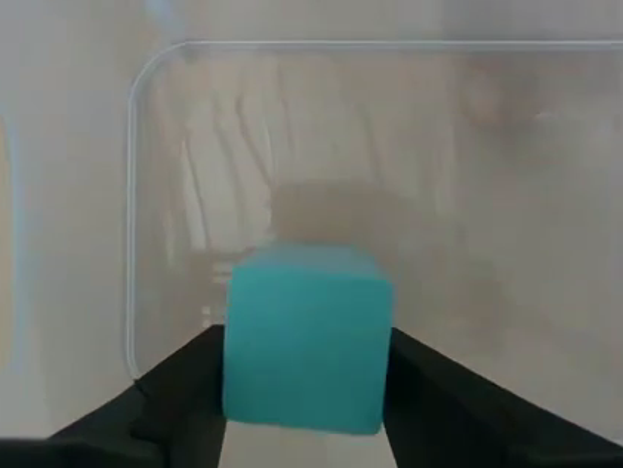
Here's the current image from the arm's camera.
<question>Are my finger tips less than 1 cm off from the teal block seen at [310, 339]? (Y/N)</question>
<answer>N</answer>
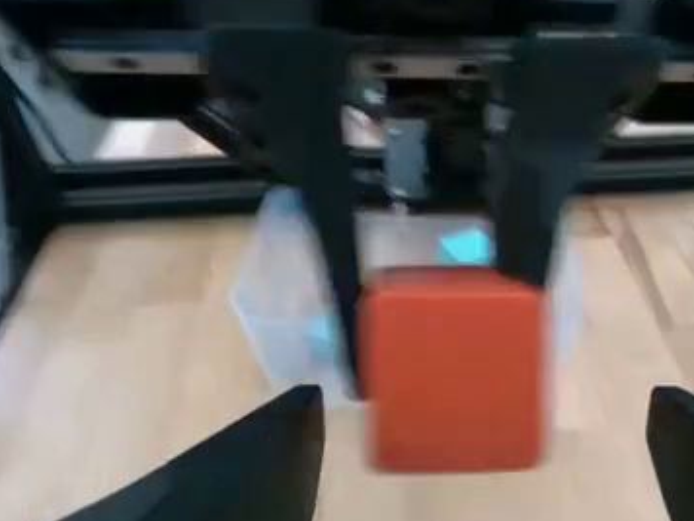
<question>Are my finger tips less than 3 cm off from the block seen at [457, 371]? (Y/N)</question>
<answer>Y</answer>
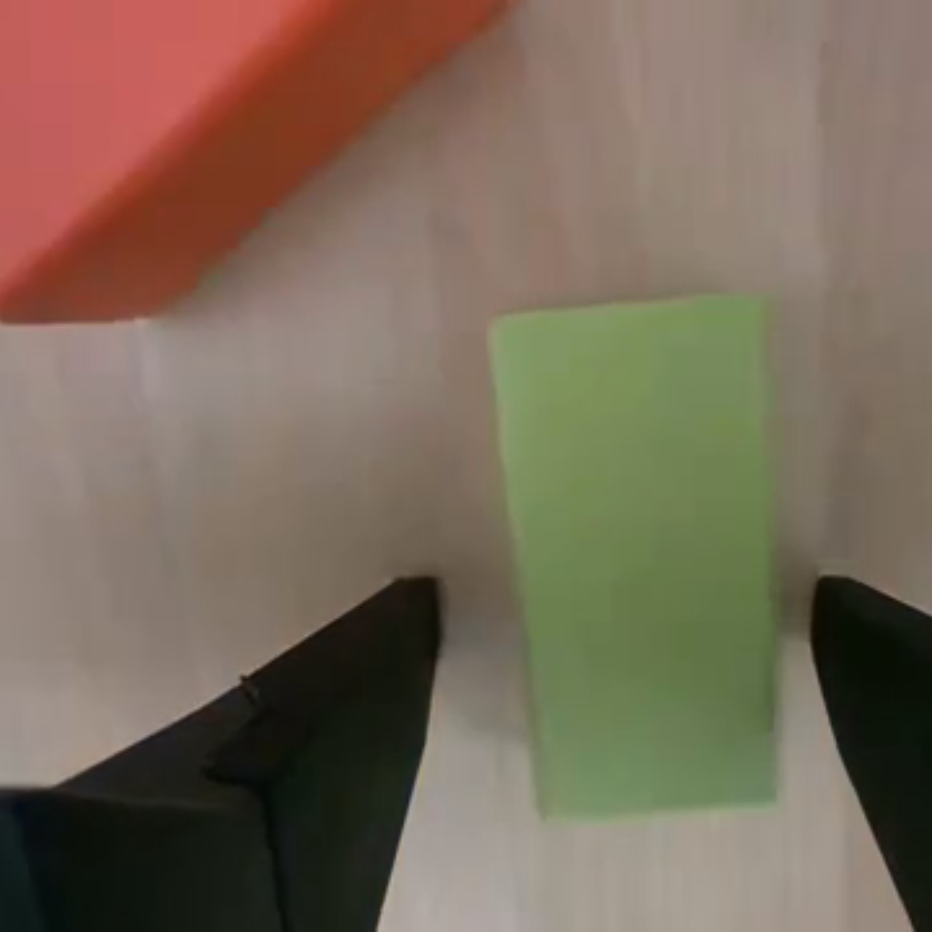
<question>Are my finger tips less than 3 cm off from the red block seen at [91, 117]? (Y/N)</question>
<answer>N</answer>
